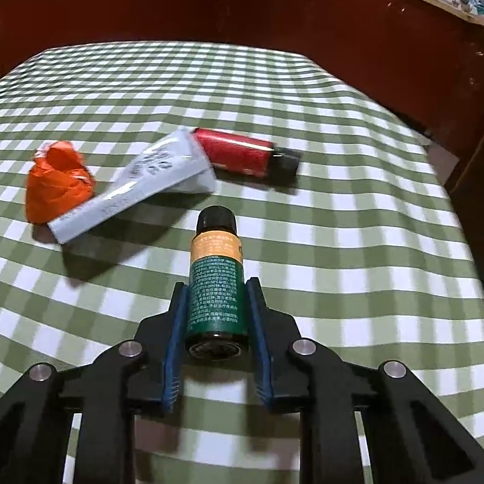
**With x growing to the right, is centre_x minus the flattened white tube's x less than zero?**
no

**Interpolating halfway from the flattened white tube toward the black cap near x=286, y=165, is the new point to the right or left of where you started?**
right

